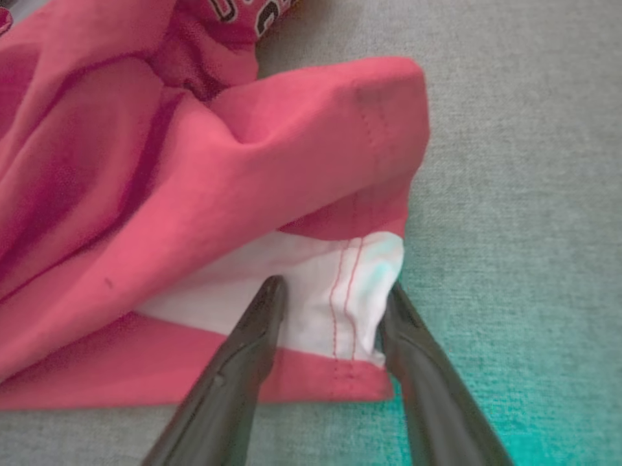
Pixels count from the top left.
| range to pixel column 171, row 45 (cm) | 12.0 |
| more distant: pixel column 346, row 156 or pixel column 516, row 150 | pixel column 516, row 150 |
| depth of pixel column 412, row 376 (cm) | 6.8 |
| measured depth of pixel column 124, row 277 (cm) | 8.6 |
| farther item, pixel column 292, row 182 vs pixel column 431, row 77 | pixel column 431, row 77 |
